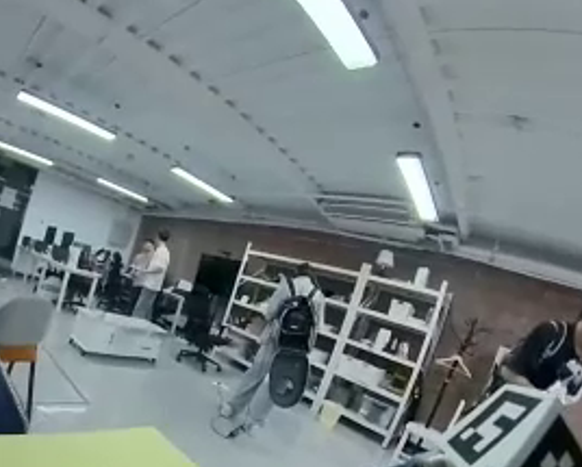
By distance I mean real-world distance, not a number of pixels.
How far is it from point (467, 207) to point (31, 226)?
5.71 meters

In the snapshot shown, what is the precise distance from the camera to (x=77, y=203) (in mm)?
4338

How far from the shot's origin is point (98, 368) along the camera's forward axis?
99.40 inches

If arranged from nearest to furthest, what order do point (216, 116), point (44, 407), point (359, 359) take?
1. point (44, 407)
2. point (216, 116)
3. point (359, 359)

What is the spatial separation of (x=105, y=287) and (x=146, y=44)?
3.13 metres

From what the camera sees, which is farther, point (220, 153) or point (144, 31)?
point (220, 153)

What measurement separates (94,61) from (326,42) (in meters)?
2.17

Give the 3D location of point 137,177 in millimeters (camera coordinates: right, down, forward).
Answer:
(-2337, -995, 4926)

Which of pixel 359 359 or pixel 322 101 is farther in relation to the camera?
pixel 359 359

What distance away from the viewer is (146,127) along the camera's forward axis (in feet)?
13.41

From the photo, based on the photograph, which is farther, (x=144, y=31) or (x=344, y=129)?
(x=344, y=129)

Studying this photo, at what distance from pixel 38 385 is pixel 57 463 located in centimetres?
210.4

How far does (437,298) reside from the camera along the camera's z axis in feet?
13.46

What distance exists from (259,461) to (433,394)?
8.568 feet

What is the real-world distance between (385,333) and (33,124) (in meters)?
6.02

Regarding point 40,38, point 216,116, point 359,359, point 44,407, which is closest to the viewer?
point 44,407

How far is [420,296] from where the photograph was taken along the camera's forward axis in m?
4.41

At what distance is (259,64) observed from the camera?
9.108 ft

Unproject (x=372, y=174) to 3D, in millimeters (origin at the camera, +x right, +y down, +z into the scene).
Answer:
(951, -687, 4118)

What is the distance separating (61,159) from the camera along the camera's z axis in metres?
4.45

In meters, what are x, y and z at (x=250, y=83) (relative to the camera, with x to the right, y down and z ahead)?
(-0.301, -1.374, 3.049)

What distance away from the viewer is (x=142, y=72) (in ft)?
9.74

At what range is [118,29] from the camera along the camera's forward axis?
2.34 metres
